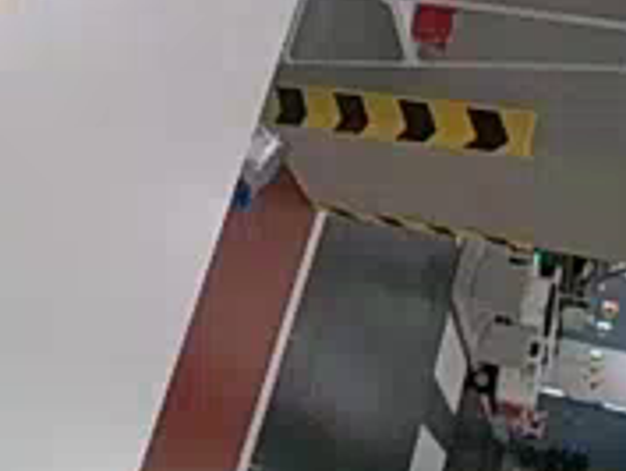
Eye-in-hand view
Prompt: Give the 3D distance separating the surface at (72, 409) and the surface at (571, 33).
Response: 2.07m.

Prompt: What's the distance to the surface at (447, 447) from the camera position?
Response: 8.06m.

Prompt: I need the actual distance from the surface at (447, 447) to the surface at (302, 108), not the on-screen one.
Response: 6.41m.

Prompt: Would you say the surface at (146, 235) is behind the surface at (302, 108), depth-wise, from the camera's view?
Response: No.

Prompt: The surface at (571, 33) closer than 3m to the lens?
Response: Yes.

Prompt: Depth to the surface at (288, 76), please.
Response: 2.31m.

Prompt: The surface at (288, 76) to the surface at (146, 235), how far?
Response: 1.99m.

